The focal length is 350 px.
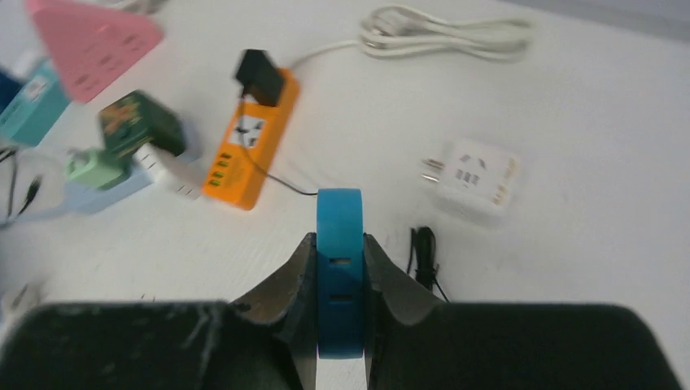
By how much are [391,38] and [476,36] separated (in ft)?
0.28

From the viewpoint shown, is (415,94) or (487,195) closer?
(487,195)

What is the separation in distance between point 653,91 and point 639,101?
15 millimetres

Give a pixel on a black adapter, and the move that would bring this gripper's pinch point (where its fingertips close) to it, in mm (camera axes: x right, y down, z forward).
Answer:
(259, 75), offset (-80, -134, 182)

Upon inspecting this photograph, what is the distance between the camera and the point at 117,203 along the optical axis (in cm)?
42.1

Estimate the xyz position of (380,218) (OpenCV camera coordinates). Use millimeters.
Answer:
(34, 20, 345)

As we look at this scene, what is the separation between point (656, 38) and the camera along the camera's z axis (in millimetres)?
319

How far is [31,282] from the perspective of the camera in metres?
0.42

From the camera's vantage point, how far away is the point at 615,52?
13.10 inches

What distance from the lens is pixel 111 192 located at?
39.8 cm

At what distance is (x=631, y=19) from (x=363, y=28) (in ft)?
0.81

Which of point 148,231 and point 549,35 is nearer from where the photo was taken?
point 549,35

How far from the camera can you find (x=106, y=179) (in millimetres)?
377

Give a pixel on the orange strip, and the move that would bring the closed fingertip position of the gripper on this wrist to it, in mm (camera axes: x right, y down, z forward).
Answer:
[247, 158], offset (-99, -58, 211)

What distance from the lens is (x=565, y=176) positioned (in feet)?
1.03

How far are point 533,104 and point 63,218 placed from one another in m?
0.56

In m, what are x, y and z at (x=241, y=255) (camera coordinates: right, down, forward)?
(-0.110, 0.060, 0.368)

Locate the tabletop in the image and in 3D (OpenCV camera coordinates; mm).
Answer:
(586, 269), at (201, 60, 291)

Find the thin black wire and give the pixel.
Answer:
(424, 253)

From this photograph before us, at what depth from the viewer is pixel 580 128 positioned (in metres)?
0.32

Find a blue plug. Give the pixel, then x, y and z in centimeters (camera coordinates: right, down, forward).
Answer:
[339, 214], at (-0.2, 0.6, 12.5)

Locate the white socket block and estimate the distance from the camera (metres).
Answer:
[474, 172], 0.277 metres

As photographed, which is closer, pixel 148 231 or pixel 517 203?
pixel 517 203
